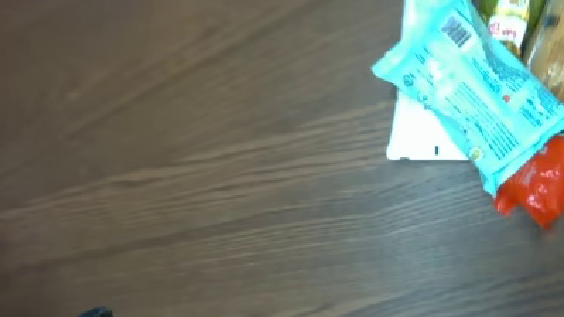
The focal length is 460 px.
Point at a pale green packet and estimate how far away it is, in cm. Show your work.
Location: (451, 68)
Opposite edges: (416, 31), (531, 154)
Apparent size = √((531 − 416)² + (154 − 31)²) = 168 px
Actual size ≈ 11.8 cm
Depth = focal length × actual size / apparent size = 460 × 11.8 / 168 = 32.3 cm
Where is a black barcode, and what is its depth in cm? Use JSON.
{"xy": [454, 31], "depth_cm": 31.5}
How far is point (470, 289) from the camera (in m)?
0.372
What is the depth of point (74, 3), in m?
0.516
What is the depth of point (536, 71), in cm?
32.6
